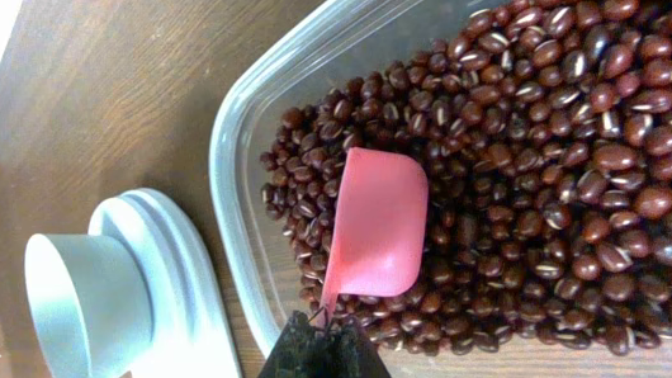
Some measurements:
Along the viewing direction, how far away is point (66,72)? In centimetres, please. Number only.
43.6
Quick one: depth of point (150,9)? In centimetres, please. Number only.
30.9
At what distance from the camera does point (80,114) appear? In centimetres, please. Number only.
42.6
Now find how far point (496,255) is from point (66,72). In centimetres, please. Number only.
48.5
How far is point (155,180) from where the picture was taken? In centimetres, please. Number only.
33.9
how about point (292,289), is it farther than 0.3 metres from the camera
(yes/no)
no
